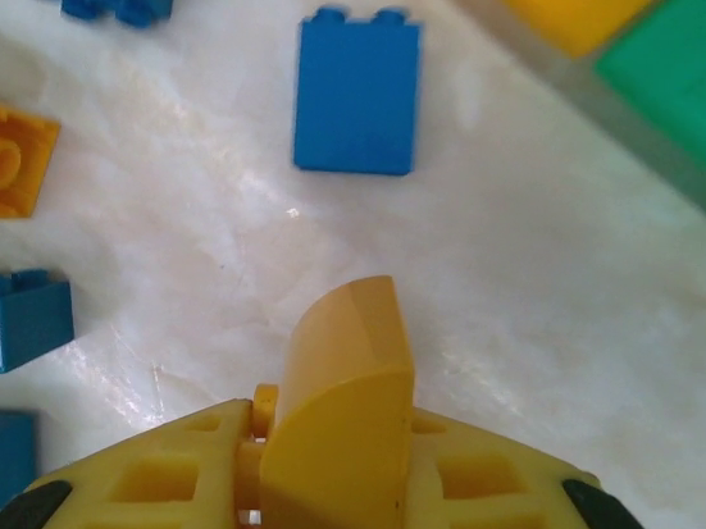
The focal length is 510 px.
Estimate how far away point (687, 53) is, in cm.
9.8
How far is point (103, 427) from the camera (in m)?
0.157
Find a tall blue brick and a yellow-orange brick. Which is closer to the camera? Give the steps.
Tall blue brick: pixel (356, 92), depth: about 12.9 cm
Yellow-orange brick: pixel (337, 400), depth: about 6.0 cm
Depths: 6.0 < 12.9
Answer: yellow-orange brick
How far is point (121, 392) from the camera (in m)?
0.156
